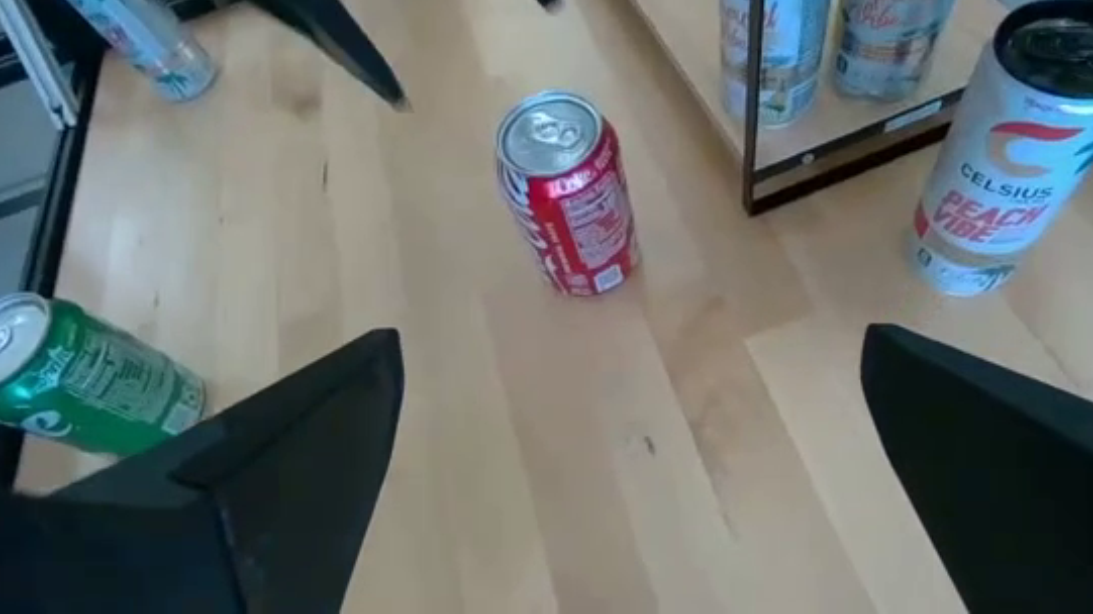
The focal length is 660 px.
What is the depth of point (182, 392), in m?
0.403
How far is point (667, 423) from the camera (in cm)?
36.2
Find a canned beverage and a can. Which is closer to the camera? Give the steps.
Canned beverage: at (1065, 69), depth ≈ 24.5 cm
Can: at (41, 364), depth ≈ 32.1 cm
Compare the depths: 24.5 < 32.1
Answer: canned beverage
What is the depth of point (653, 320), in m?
0.396
